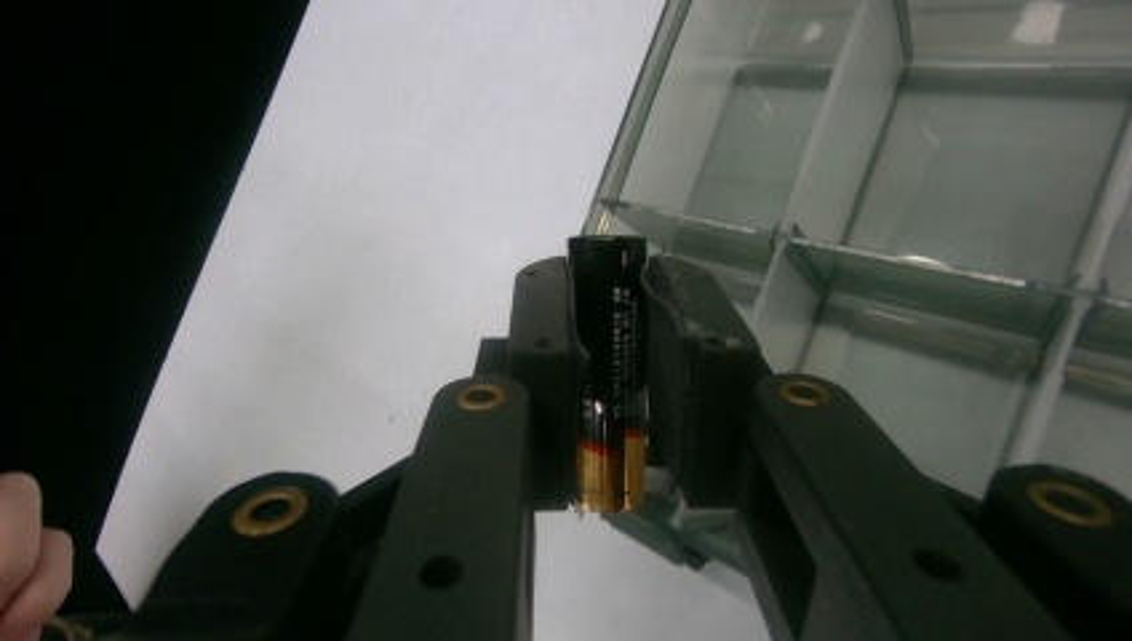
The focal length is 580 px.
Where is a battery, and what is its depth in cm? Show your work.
Location: (607, 401)
Opposite edges: (607, 236), (607, 511)
Apparent size = 511 - 236 = 275 px
True size ~ 4.4 cm
Distance from the camera = focal length * true size / apparent size = 580 * 4.4 / 275 = 9.3 cm
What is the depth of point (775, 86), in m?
0.17
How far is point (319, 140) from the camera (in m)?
0.31
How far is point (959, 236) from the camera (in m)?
0.14
